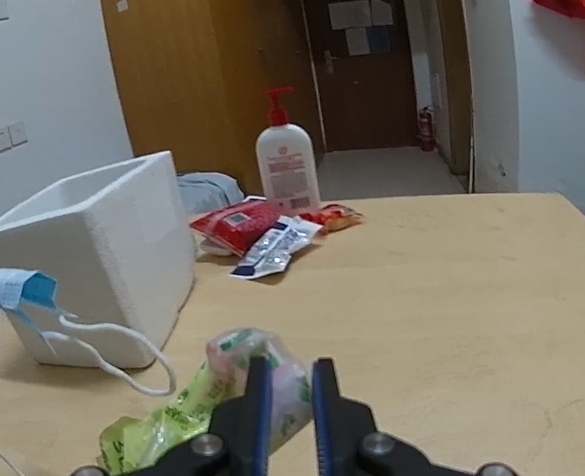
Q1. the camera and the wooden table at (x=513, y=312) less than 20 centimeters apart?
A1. no

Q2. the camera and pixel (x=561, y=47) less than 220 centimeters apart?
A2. yes

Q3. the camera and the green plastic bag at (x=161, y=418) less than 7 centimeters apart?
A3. no

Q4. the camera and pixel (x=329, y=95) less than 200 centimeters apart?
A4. no

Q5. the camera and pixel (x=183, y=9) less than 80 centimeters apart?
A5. no

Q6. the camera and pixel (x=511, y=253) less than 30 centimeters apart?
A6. no

